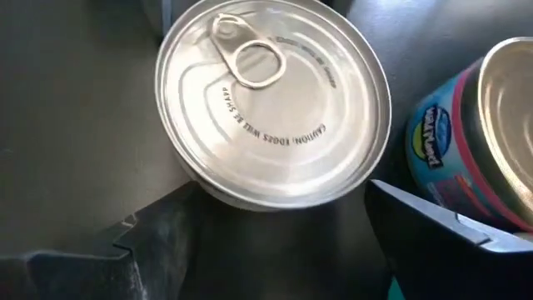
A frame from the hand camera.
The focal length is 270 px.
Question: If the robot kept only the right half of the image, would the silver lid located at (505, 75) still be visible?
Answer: Yes

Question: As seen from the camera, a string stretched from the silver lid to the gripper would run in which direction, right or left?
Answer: Left

